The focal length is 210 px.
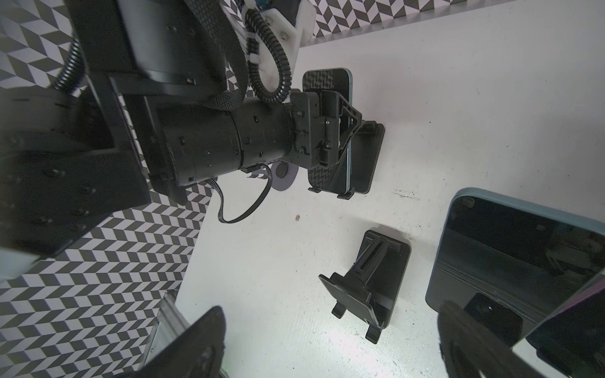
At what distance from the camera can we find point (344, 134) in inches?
9.60

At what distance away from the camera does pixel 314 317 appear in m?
0.345

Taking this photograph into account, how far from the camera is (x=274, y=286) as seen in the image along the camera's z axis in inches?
15.71

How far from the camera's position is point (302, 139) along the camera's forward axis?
0.198 m

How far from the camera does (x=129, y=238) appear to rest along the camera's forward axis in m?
0.488

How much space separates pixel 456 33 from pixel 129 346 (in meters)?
0.970

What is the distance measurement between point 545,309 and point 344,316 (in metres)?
0.239

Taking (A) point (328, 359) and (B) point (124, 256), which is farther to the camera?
(B) point (124, 256)

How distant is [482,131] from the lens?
277mm

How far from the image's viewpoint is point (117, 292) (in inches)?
19.80

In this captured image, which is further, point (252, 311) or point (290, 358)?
point (252, 311)

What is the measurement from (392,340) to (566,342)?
0.169 metres

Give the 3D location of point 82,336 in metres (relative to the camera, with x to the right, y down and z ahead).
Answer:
(-0.557, 0.296, 0.485)

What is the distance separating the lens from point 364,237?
0.320m

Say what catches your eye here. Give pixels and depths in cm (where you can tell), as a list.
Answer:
- dark phone [327, 80]
- black phone stand [368, 153]: 34.9 cm
- empty black stand [369, 281]

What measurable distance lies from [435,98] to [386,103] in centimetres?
7.3

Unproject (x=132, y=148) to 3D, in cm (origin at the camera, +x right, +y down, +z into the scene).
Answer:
(-10.7, -2.7, 11.7)

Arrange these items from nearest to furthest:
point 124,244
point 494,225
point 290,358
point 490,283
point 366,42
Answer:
point 494,225, point 490,283, point 290,358, point 366,42, point 124,244
